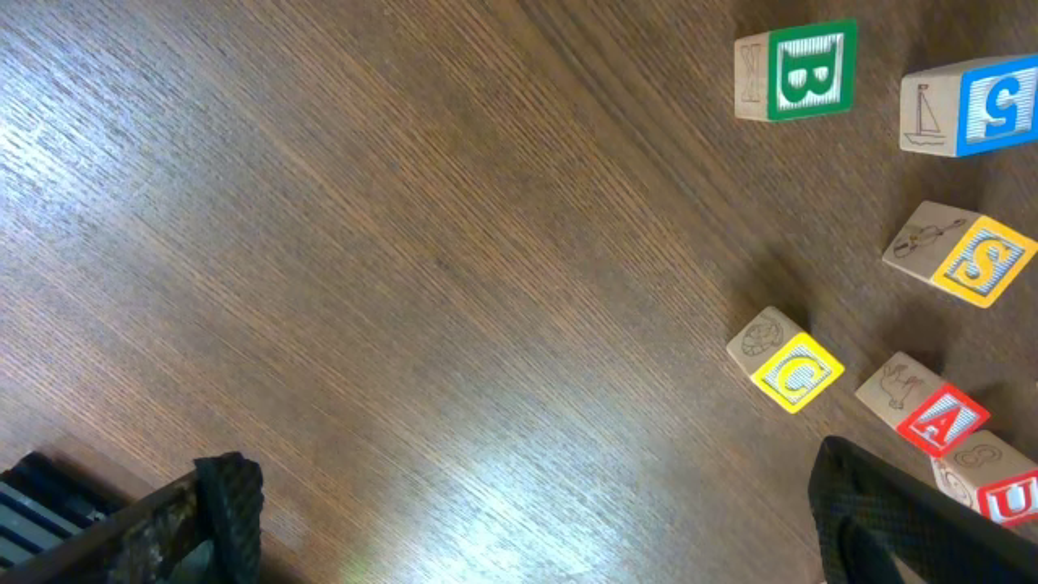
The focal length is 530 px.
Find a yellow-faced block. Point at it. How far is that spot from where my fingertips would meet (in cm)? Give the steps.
Where the fingertips would meet: at (514, 479), depth: about 9.5 cm
Yellow-faced block: at (802, 370), depth: about 22.3 cm
Ahead = object depth - fingertip depth = 22.3 - 9.5 = 12.8 cm
Right of the fingertips: about 12.1 cm
Down from the fingertips: about -0.1 cm
Straight-line distance = sqrt(ahead^2 + right^2 + down^2) = sqrt(12.8^2 + 12.1^2 + (-0.1)^2) = 17.6 cm
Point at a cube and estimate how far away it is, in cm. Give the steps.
Pixel: (917, 403)
Edge pixels: (900, 434), (942, 378)
Size in pixels = sqrt((942 - 900)^2 + (434 - 378)^2) = 70 px
Physical size: about 3.0 cm
Depth = focal length * physical size / size in pixels = 530 * 3.0 / 70 = 22.7 cm
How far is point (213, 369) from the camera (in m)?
0.257
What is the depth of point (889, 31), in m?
0.204
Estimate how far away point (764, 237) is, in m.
0.233
